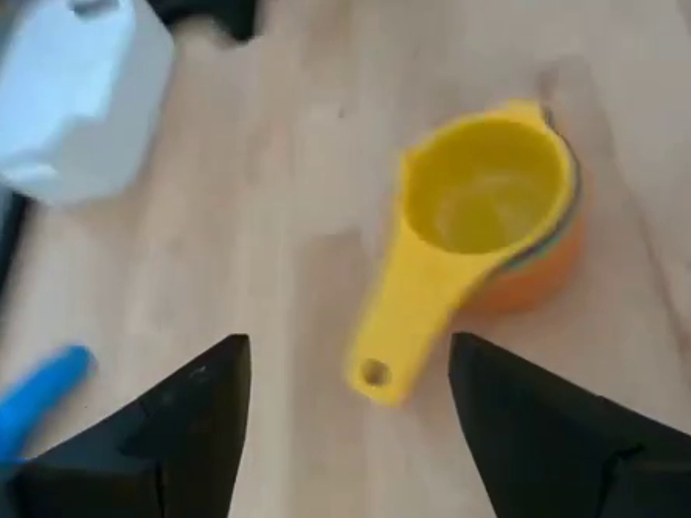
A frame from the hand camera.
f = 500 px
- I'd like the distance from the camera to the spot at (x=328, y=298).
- 29.9 centimeters.
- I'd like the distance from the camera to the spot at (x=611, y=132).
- 27.0 centimeters.
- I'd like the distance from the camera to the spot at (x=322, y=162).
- 34.5 centimeters.
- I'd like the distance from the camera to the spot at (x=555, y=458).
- 7.3 centimeters.
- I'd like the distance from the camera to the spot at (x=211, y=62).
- 45.0 centimeters.
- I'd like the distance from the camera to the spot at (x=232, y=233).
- 35.4 centimeters.
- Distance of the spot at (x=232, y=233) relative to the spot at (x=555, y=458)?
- 30.5 centimeters.
